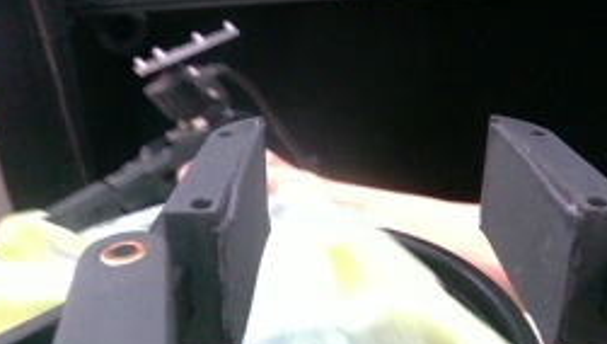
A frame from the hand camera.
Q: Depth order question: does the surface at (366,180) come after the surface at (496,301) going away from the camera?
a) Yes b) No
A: a)
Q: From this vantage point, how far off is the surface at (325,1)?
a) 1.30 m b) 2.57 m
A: a)
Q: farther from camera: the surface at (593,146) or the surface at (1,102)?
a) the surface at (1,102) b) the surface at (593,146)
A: a)
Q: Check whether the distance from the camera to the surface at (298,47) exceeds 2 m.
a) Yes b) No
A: b)
